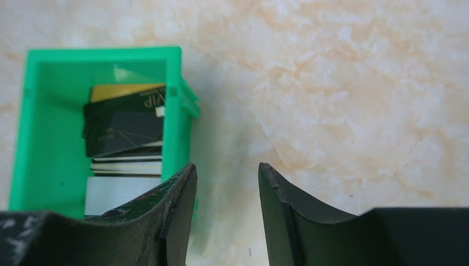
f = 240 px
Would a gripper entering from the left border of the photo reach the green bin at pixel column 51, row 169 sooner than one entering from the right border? yes
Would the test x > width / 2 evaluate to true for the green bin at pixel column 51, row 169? no
